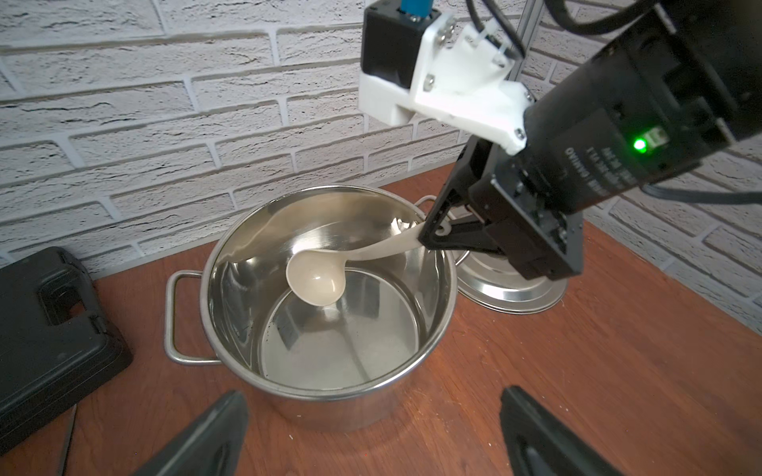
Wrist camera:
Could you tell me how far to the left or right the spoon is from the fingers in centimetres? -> left: 7.7 cm
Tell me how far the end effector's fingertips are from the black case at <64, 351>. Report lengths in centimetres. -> approx. 43.4 cm
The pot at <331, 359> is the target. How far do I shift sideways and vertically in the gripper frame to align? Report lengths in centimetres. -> left: 6.1 cm, down: 21.6 cm
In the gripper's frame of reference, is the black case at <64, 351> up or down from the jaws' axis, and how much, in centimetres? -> down: 15.9 cm
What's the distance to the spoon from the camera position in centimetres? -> approx. 34.7 cm
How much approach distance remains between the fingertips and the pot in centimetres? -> approx. 20.5 cm
